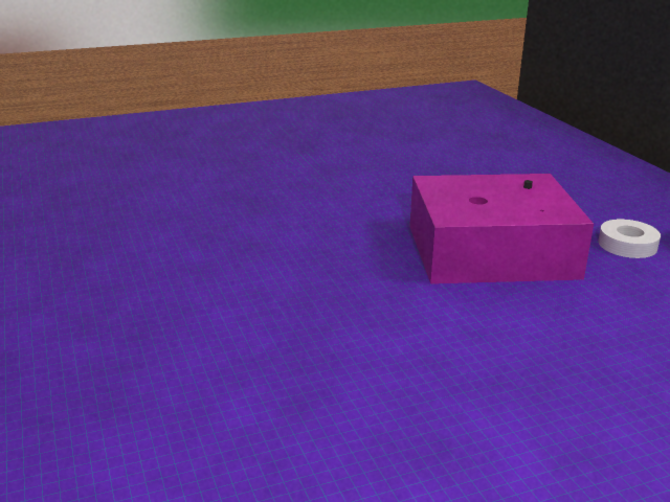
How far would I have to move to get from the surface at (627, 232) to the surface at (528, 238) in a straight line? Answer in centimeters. 19.3
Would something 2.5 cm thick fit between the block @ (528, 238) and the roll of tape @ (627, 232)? yes
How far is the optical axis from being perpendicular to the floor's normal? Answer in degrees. 27
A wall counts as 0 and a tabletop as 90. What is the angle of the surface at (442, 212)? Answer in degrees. 90
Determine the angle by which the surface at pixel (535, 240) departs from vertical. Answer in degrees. 0
